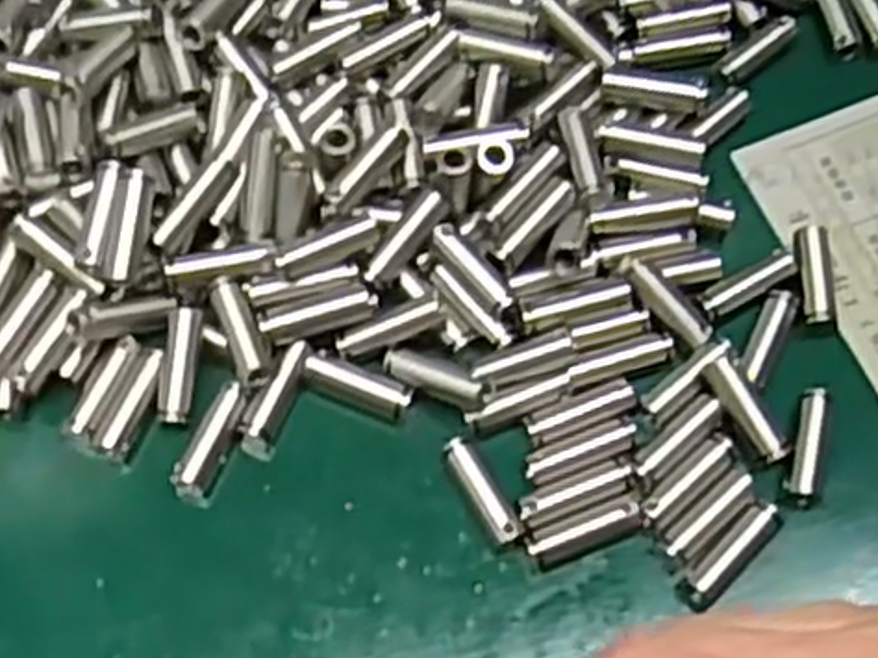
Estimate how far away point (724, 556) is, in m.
0.247
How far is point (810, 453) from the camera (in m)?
0.256
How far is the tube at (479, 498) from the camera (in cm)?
25.6
